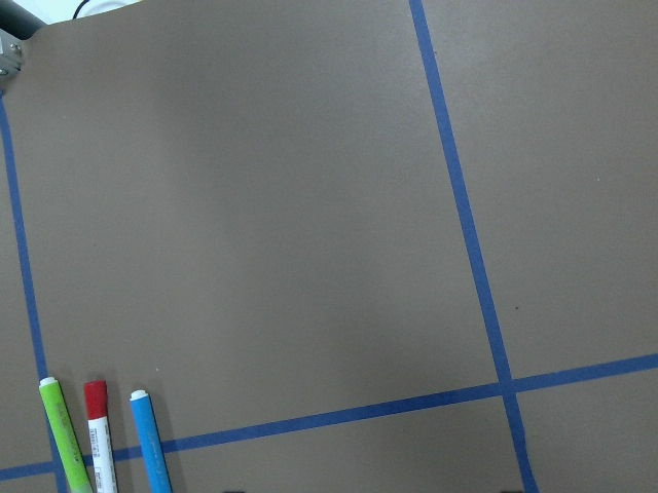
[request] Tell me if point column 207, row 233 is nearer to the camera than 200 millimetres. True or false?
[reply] False
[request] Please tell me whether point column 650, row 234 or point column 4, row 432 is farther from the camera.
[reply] Point column 4, row 432
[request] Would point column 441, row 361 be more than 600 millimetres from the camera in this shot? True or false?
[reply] False
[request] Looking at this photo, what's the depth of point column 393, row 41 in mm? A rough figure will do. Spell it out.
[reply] Three hundred ninety-four millimetres
